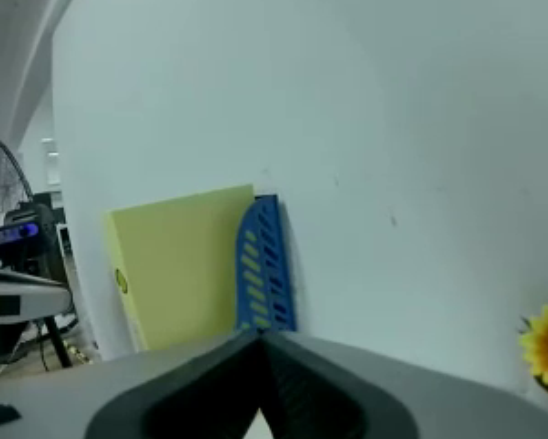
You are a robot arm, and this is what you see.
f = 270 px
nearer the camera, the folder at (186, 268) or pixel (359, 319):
the folder at (186, 268)
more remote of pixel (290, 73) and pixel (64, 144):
pixel (64, 144)
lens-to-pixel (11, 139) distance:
2355 millimeters
